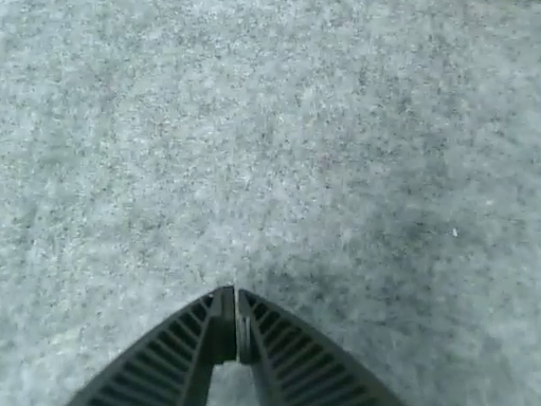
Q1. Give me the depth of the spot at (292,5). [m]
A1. 0.203 m.

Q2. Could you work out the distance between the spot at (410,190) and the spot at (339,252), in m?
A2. 0.035 m.

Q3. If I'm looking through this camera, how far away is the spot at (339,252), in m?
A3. 0.166 m.

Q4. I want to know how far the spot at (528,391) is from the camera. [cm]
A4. 15.1 cm.

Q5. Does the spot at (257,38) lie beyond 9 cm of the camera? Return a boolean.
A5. True

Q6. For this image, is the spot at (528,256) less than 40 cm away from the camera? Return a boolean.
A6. True

